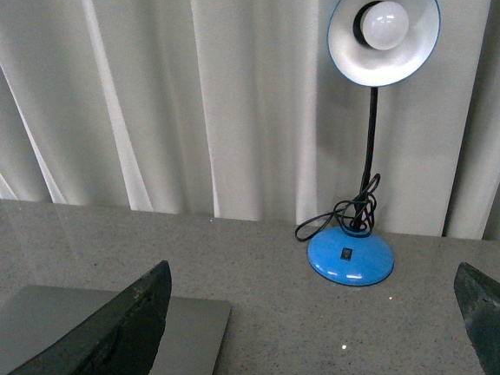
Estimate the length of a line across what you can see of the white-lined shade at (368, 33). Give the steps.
True size ≈ 11.4 cm
Opposite edges: (328, 33), (438, 33)
Size in the image = 438 - 328 = 110 px
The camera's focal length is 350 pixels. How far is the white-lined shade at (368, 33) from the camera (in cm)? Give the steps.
Depth = focal length · true size / size in the image = 350 · 11.4 / 110 = 36.3 cm
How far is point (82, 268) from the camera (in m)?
0.55
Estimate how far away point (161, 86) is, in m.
0.58
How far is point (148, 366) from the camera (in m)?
0.09
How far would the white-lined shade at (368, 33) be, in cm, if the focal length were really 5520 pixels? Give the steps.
Depth = focal length · true size / size in the image = 5520 · 11.4 / 110 = 572.1 cm
